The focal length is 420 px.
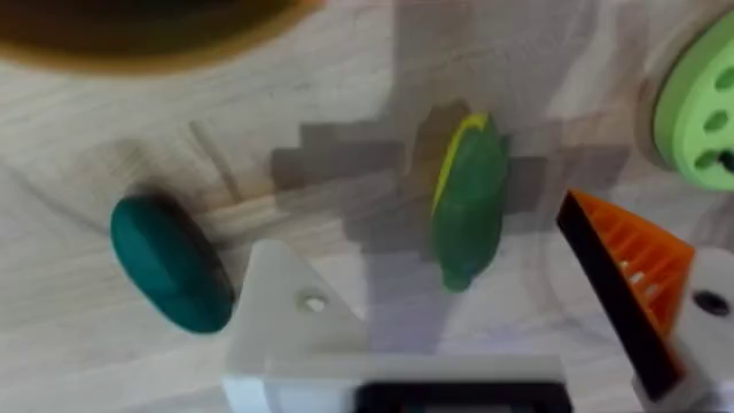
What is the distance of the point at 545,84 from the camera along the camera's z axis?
193 mm

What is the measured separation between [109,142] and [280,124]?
8.0cm

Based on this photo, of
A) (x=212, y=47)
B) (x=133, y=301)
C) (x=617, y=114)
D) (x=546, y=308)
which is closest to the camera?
(x=212, y=47)

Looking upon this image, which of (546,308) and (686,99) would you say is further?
(546,308)

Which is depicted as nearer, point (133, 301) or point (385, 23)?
point (385, 23)

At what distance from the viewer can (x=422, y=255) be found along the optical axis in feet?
0.765

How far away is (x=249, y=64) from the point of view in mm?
182

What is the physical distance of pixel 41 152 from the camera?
19.4cm

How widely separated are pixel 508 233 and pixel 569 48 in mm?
96

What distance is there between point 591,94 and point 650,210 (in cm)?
8.0

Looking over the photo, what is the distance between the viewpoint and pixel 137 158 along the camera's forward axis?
19.8 centimetres

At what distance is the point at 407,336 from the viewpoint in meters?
0.261

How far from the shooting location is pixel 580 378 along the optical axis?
289 mm

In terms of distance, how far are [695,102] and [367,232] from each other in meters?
0.159

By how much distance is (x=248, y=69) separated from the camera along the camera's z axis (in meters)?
0.183

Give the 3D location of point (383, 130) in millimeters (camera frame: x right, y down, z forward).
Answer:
(9, -38, 199)

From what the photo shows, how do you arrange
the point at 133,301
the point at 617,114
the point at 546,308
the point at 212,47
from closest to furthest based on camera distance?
the point at 212,47 < the point at 617,114 < the point at 133,301 < the point at 546,308

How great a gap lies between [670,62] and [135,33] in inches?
9.26

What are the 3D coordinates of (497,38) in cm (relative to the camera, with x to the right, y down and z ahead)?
(5.8, -7.5, 18.3)

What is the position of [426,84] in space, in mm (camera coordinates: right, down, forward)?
(28, -58, 190)

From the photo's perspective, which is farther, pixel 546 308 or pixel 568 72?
pixel 546 308

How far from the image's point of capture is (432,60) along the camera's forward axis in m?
0.186

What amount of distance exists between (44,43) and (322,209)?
0.447 feet
